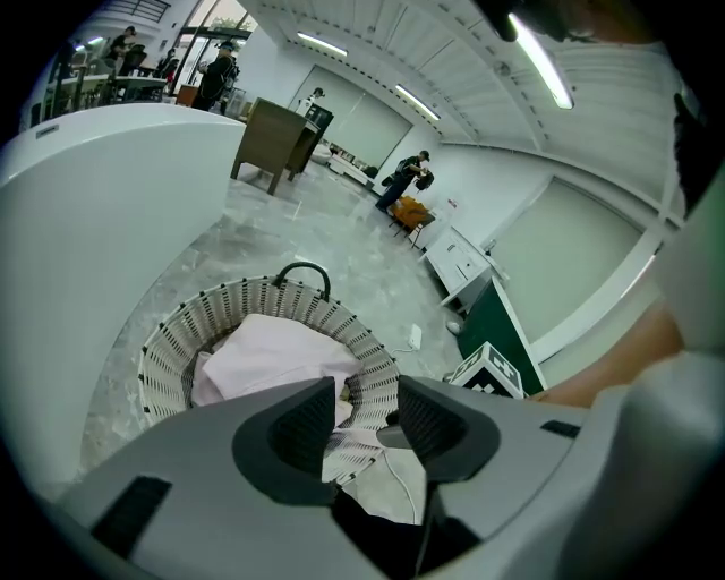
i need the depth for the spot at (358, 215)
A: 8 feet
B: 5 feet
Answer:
A
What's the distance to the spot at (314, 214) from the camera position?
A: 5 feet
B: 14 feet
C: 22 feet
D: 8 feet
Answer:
A
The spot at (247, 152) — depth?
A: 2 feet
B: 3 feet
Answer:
B
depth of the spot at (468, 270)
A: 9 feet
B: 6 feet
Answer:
B
